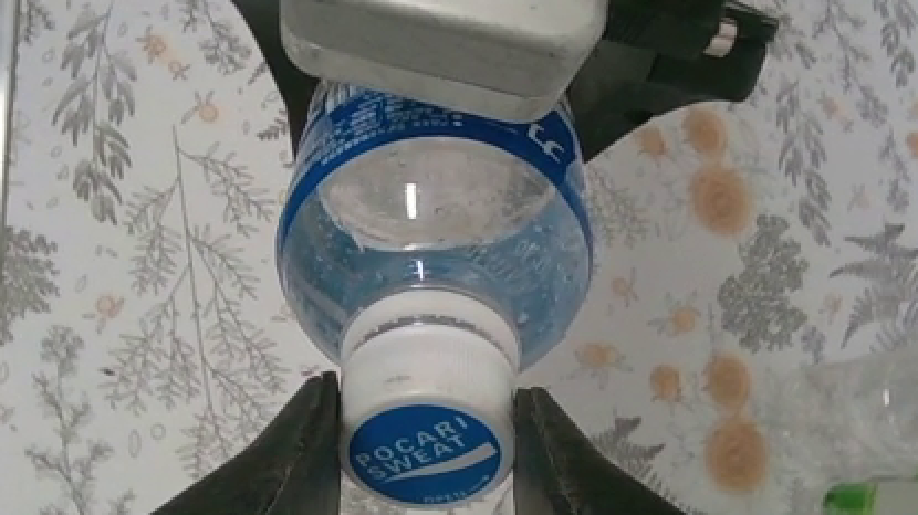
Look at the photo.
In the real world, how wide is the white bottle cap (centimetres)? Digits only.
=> 2.8
